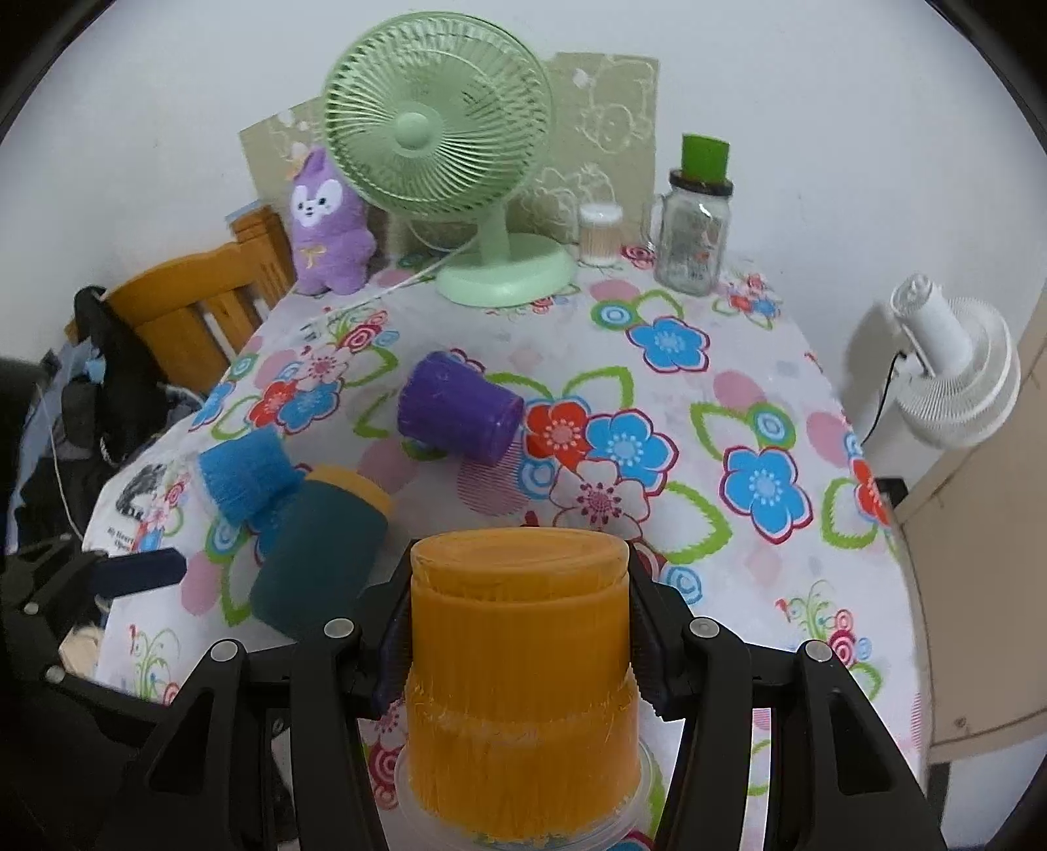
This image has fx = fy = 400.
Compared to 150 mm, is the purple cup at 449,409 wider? Nope.
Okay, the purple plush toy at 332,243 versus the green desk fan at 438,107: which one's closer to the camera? The green desk fan.
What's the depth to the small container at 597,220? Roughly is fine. Approximately 427 mm.
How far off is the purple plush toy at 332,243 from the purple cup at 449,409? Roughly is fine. Approximately 362 mm.
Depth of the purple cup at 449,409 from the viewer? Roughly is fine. Approximately 265 mm.
